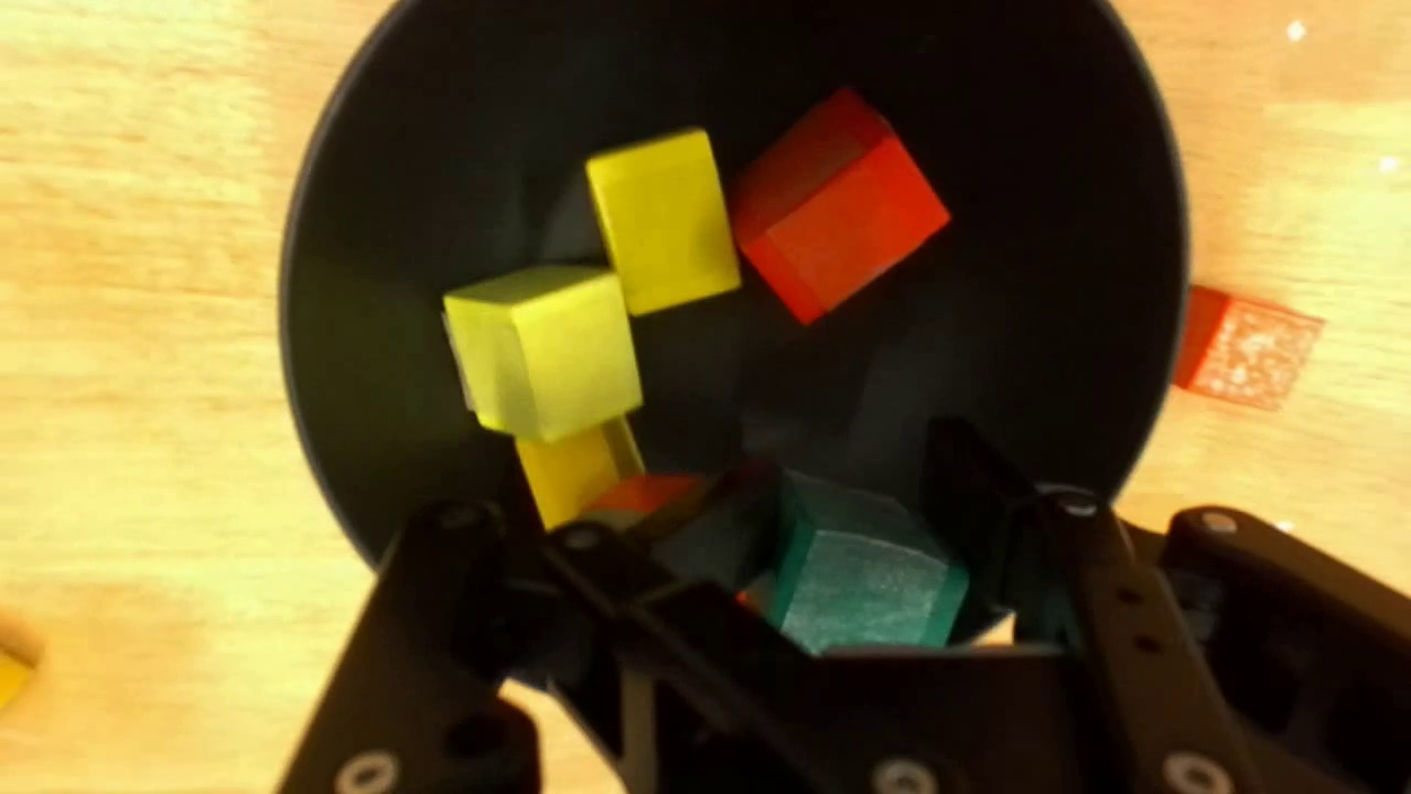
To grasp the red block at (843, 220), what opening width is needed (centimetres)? About 4.2 cm
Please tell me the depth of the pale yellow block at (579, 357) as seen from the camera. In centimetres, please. About 18.1 cm
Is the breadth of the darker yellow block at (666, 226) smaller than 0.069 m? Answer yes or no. Yes
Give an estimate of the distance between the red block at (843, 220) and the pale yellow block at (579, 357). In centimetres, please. About 6.8 cm
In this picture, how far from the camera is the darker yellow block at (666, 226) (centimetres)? About 18.9 cm
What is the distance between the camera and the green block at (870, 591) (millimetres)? About 150 mm
